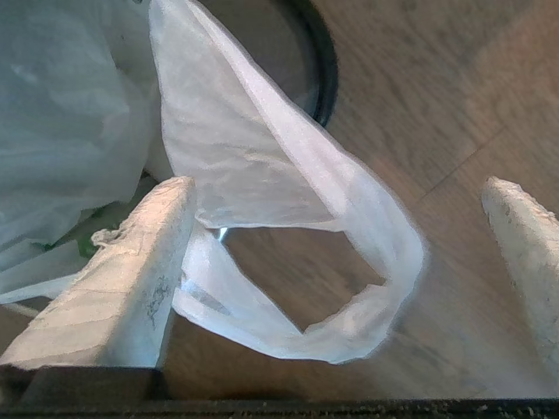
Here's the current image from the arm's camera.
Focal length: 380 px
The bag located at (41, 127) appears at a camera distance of 10.2 inches.
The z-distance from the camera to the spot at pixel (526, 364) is 21.7 inches.
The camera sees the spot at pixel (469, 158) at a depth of 17.6 inches.
